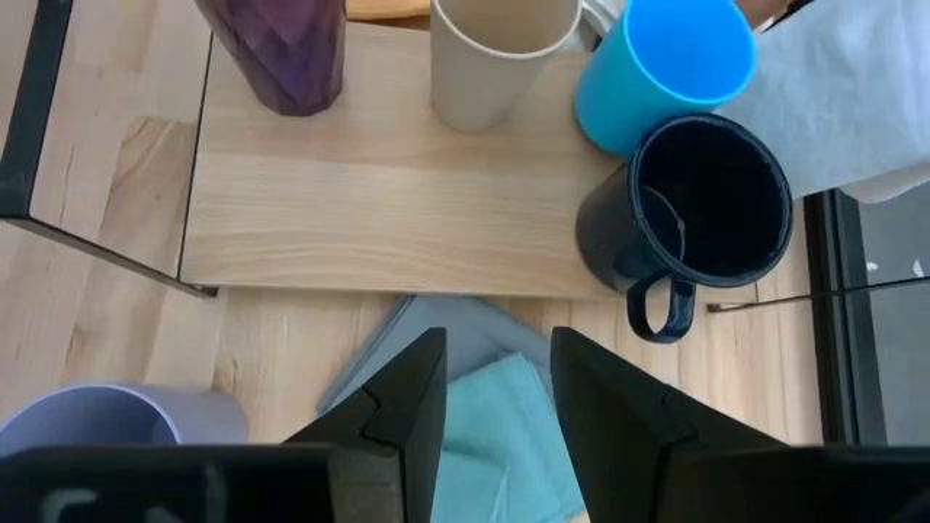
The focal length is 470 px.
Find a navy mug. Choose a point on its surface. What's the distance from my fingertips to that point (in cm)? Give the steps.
Where the fingertips would meet: pixel (506, 344), depth ≈ 10.9 cm
Navy mug: pixel (683, 223), depth ≈ 34.0 cm
Forward = object depth − fingertip depth = 34.0 − 10.9 = 23.1 cm
Right of the fingertips ≈ 15.0 cm
Down from the fingertips ≈ -4.8 cm
Distance = √(forward² + right² + down²) = √(23.1² + 15.0² + (-4.8)²) = 28.0 cm
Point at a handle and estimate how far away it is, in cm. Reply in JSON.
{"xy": [679, 318], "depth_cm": 26.6}
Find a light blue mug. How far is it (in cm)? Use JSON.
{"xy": [673, 63], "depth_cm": 31.0}
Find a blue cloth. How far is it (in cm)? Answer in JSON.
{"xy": [502, 422], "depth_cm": 33.2}
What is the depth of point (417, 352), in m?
0.091
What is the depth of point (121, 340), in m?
0.314
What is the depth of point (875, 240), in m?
0.423
